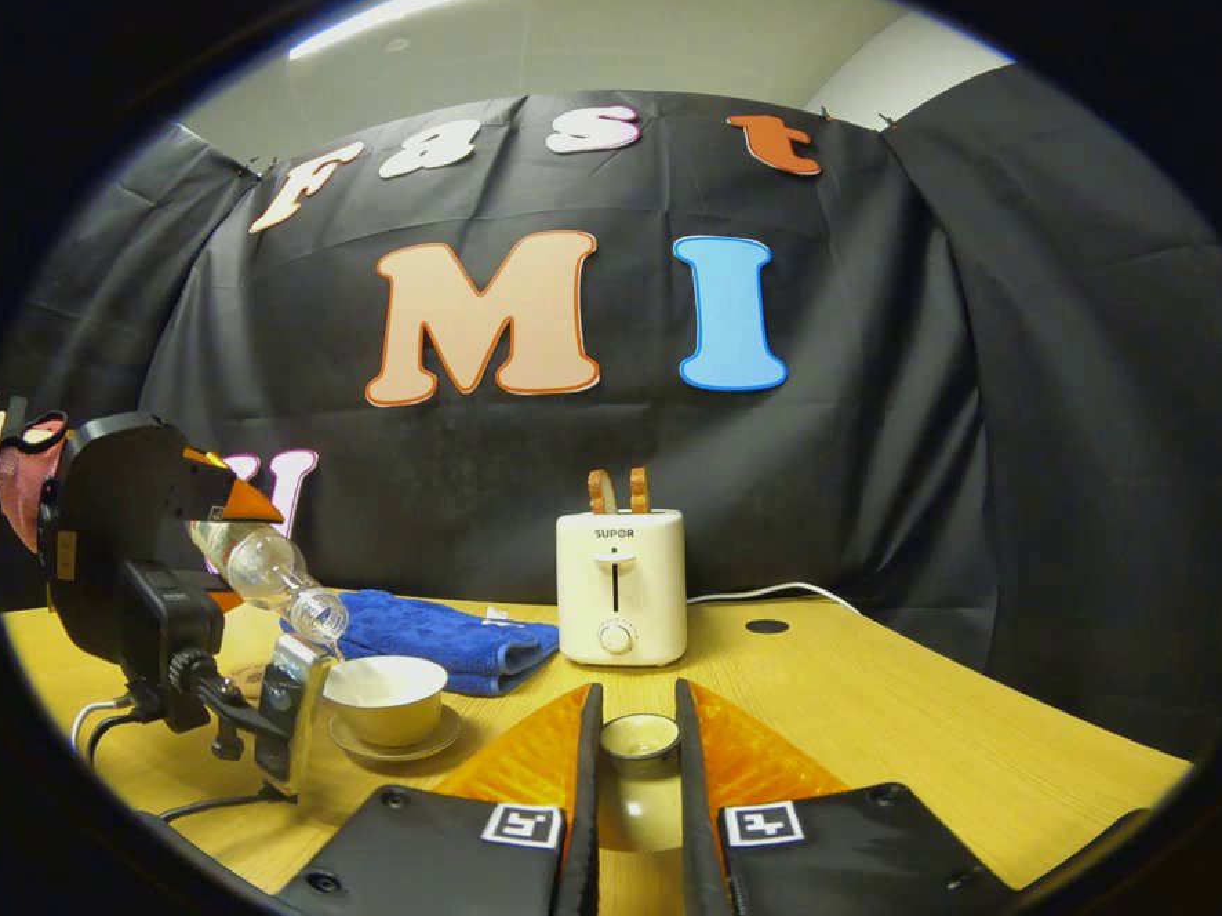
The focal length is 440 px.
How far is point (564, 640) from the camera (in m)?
0.433
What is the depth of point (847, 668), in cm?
36.6
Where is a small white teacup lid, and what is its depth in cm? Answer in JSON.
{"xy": [639, 735], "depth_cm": 11.8}
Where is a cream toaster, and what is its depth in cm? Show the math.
Pixel: (621, 586)
Opposite edges: (556, 578), (684, 578)
Size in the image = 684 - 556 = 128 px
Actual size ≈ 12.7 cm
Depth = focal length × actual size / size in the image = 440 × 12.7 / 128 = 43.7 cm
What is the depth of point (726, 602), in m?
0.680
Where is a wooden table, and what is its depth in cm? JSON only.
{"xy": [893, 720], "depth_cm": 24.8}
